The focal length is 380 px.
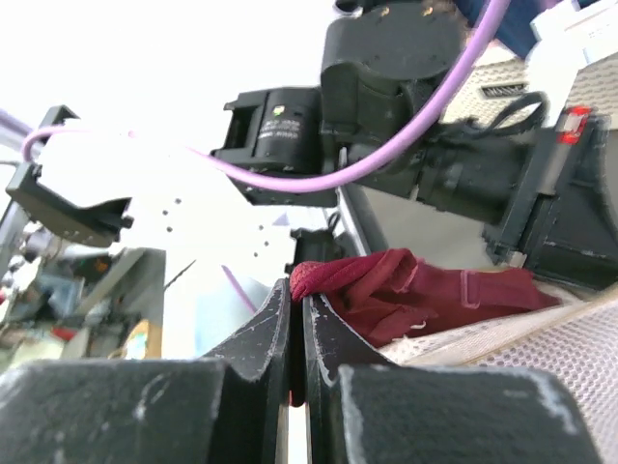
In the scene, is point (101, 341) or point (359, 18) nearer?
point (359, 18)

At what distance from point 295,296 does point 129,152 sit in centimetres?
23.0

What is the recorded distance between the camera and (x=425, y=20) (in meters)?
0.183

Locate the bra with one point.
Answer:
[415,290]

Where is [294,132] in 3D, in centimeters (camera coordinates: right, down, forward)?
(-0.9, -6.7, 24.9)

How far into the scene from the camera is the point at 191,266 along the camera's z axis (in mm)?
1002

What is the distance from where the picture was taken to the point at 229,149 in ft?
0.848

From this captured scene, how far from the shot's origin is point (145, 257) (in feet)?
11.034

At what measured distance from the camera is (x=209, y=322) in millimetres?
833

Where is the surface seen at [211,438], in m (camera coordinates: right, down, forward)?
(-0.008, 0.016, 0.030)

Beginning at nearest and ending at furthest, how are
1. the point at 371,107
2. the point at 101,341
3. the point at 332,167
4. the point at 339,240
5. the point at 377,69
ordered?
the point at 377,69
the point at 371,107
the point at 332,167
the point at 339,240
the point at 101,341

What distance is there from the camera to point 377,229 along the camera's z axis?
0.603 metres

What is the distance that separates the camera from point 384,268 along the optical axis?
135 millimetres

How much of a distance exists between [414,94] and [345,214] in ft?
1.586

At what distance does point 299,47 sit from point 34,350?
11.659 feet

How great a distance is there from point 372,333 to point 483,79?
0.373 m

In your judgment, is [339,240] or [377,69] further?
[339,240]

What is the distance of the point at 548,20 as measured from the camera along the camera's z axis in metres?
0.221
